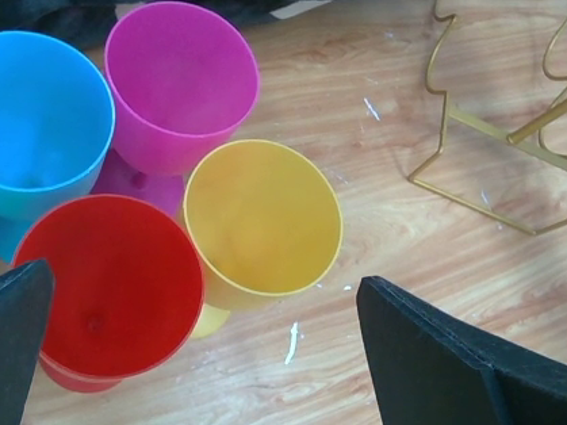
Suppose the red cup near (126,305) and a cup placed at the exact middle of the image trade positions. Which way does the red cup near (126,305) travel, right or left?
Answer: right
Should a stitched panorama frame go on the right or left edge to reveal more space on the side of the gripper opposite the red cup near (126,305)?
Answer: right
